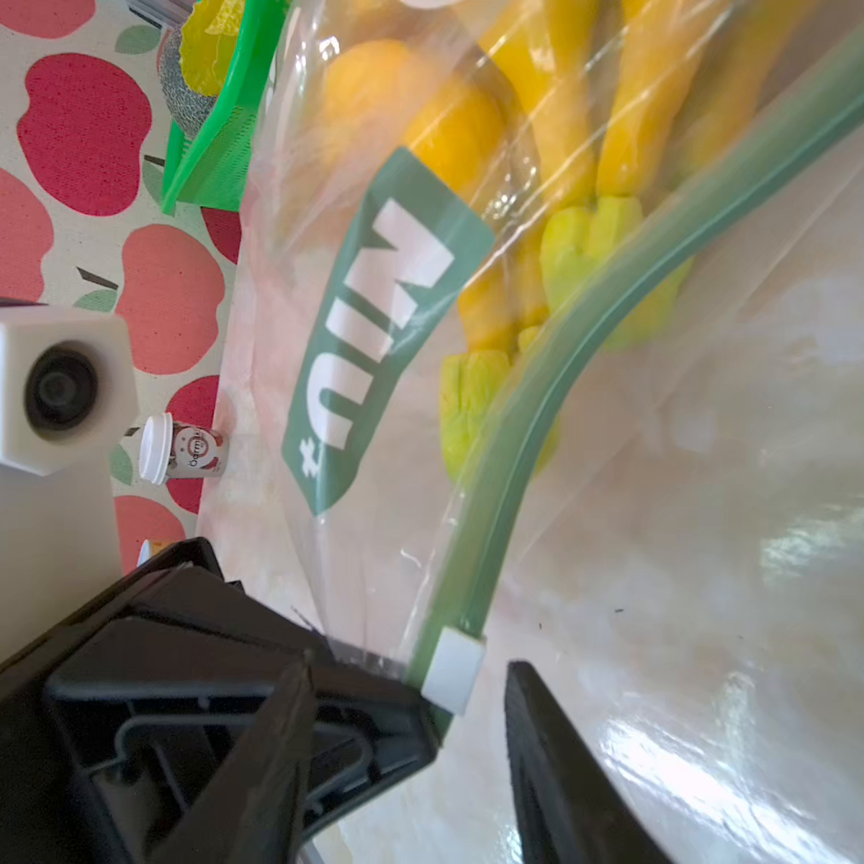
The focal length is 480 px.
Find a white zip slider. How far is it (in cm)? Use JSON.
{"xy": [453, 670], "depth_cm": 9.2}
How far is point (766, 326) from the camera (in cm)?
13.3
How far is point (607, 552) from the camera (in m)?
0.161
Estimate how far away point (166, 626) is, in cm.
10.2
